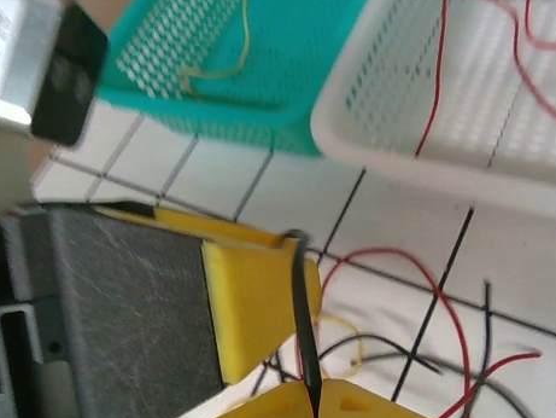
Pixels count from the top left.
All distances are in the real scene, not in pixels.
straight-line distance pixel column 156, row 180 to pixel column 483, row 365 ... 366 mm
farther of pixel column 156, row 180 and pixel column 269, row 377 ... pixel column 156, row 180
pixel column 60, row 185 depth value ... 581 mm
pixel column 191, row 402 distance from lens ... 109 mm
